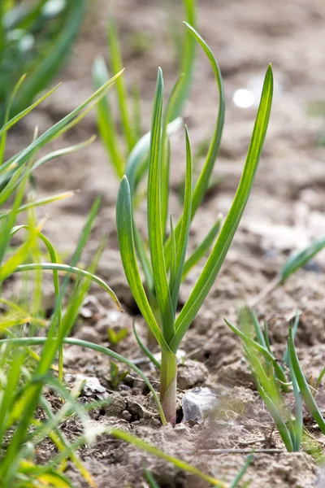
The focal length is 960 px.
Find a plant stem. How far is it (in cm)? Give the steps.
Position in the image: (168, 385)
Edges: (167, 350), (173, 426)
Size in pixels = sqrt((173 - 167)^2 + (426 - 350)^2) = 76 px
True size: about 4.8 cm
Depth = focal length * true size / size in pixels = 960 * 4.8 / 76 = 60.6 cm
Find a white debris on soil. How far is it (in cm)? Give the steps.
Position in the image: (88, 385)
Edges: (66, 374), (108, 395)
Size in pixels = sqrt((108 - 66)^2 + (395 - 374)^2) = 47 px
True size: about 3.2 cm
Depth = focal length * true size / size in pixels = 960 * 3.2 / 47 = 65.4 cm
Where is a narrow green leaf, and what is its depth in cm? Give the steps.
Position in the image: (231, 217)
Edges: (175, 349), (270, 66)
Size in pixels = sqrt((270 - 175)^2 + (349 - 66)^2) = 299 px
True size: about 18.2 cm
Depth = focal length * true size / size in pixels = 960 * 18.2 / 299 = 58.4 cm
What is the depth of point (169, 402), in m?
0.604
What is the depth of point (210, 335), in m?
0.739
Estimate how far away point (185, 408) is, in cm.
61.4
